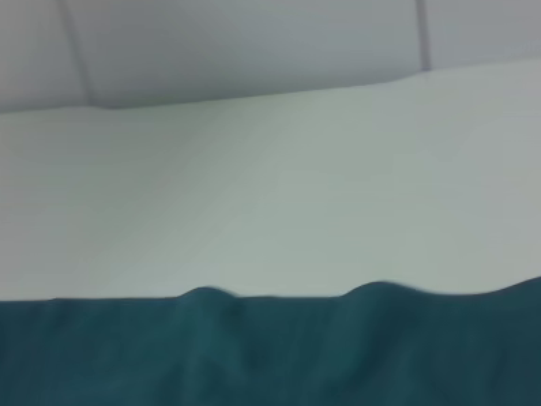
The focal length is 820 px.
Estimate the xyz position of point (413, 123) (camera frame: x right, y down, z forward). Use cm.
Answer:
(12.9, -7.2, 75.6)

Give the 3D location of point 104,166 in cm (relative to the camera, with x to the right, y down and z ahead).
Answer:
(-16.1, -3.5, 79.9)

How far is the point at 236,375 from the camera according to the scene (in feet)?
1.53

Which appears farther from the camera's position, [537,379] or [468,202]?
[468,202]

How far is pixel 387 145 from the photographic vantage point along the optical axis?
722mm

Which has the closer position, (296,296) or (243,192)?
(296,296)

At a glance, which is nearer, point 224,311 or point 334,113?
point 224,311

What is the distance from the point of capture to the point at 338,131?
0.77 meters

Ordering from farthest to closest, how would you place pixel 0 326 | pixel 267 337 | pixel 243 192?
1. pixel 243 192
2. pixel 0 326
3. pixel 267 337

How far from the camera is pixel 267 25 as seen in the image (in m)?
0.87

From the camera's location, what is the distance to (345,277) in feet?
1.77

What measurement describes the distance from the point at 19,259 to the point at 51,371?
172 millimetres

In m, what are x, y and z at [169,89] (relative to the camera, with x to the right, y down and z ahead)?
(-0.114, -0.128, 0.936)

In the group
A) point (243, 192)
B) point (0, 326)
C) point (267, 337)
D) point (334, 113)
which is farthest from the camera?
point (334, 113)

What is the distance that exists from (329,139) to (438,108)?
0.11m

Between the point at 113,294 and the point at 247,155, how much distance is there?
0.752 ft

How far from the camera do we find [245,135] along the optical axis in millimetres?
805

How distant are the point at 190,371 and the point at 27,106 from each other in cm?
62.6

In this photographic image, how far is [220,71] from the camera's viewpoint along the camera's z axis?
90.8 centimetres

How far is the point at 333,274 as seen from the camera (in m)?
0.55

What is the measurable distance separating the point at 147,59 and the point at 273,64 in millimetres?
146

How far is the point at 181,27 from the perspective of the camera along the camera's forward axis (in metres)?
0.90

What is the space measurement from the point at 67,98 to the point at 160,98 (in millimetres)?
123
